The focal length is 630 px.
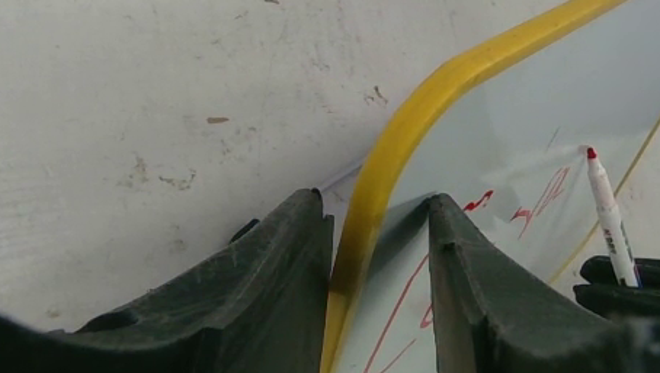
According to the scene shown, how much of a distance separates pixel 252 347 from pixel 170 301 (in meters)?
0.014

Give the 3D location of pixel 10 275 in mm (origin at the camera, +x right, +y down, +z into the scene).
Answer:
(-131, 36, 278)

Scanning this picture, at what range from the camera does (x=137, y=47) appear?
0.330 metres

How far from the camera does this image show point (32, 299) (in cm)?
28.2

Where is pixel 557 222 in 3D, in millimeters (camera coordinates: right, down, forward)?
(113, 18, 303)

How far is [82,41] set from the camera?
31.2cm

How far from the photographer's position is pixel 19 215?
28.4 centimetres

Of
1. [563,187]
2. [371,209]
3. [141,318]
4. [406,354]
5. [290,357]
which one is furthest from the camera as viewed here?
[563,187]

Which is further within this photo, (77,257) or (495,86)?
(77,257)

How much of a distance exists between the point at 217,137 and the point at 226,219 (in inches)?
1.77

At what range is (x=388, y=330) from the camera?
184 millimetres

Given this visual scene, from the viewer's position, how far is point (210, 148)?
343 millimetres

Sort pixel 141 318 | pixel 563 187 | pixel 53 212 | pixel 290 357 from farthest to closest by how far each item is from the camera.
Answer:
pixel 53 212
pixel 563 187
pixel 290 357
pixel 141 318

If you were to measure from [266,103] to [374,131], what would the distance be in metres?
0.083

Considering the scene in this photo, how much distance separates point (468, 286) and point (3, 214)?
9.75 inches

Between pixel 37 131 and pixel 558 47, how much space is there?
0.236m

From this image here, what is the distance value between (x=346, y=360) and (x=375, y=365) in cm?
3.1

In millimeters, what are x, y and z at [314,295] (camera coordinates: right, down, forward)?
(-3, 21, 126)

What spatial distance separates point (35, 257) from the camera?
285 millimetres

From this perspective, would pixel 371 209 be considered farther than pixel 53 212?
No

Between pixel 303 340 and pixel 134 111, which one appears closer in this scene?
pixel 303 340

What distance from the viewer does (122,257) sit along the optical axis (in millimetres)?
306

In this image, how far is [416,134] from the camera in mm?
119
